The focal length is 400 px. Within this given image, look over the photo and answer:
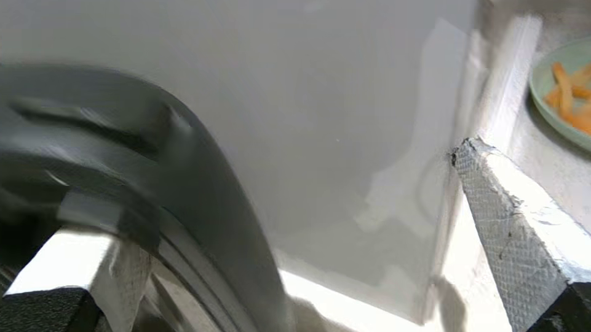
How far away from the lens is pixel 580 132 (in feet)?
1.116

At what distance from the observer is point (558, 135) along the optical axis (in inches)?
14.33

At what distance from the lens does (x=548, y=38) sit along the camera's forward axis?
0.440 meters

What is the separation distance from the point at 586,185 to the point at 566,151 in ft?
0.122

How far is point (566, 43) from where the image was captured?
434 millimetres

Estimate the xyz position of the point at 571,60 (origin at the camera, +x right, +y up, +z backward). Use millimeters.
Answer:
(279, 107, -420)

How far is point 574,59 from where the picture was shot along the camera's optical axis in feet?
1.376

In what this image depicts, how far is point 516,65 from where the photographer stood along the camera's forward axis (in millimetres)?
392

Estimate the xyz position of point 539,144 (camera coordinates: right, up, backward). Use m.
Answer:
(0.214, 0.019, -0.362)

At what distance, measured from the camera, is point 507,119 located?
1.127 feet

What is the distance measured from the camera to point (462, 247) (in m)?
0.259

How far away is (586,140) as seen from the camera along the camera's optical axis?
338 mm

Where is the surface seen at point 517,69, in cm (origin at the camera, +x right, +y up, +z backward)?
(20.8, 9.1, -38.8)
